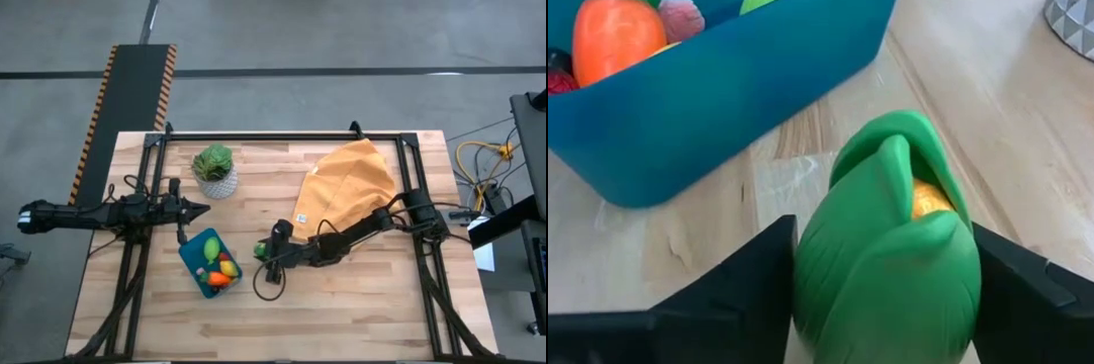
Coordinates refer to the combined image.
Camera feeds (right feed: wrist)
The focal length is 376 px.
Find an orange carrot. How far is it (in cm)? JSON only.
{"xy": [613, 31], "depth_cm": 15.5}
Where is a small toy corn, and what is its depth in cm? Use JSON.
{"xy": [888, 249], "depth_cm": 6.8}
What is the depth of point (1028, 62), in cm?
23.5
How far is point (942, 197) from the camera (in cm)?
8.3
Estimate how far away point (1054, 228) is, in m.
0.16
